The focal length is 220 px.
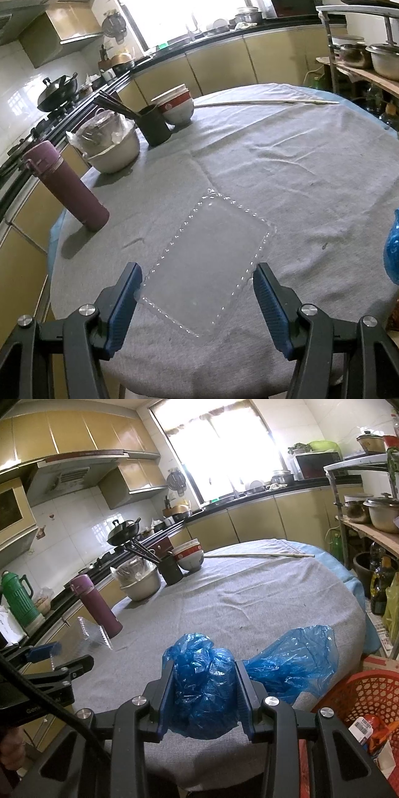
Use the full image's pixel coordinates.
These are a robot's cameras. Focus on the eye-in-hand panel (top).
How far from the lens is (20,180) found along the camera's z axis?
1.672 ft

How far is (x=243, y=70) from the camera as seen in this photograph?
137.2 cm

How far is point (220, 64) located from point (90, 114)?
97.0 centimetres

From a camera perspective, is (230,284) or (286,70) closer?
(230,284)

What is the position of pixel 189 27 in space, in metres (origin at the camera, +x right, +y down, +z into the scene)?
(-0.083, -1.486, 1.493)

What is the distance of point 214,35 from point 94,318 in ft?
5.843

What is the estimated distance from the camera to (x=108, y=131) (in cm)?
51.8

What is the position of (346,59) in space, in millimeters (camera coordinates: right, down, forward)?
(653, -630, 675)

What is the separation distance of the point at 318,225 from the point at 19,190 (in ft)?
2.426

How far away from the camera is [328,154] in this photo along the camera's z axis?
351 mm

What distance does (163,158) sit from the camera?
1.784 ft

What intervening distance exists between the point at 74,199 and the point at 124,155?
0.705 feet

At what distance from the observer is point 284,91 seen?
600 mm

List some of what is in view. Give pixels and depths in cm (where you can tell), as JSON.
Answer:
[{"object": "clear plastic tray", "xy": [214, 244]}, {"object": "purple flask", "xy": [70, 186], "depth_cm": 37.2}, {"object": "metal bowl", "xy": [113, 146], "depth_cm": 52.0}]

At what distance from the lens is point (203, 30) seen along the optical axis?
1342mm

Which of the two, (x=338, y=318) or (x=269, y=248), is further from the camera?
(x=269, y=248)

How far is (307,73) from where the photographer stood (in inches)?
51.71

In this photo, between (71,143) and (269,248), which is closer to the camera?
(269,248)
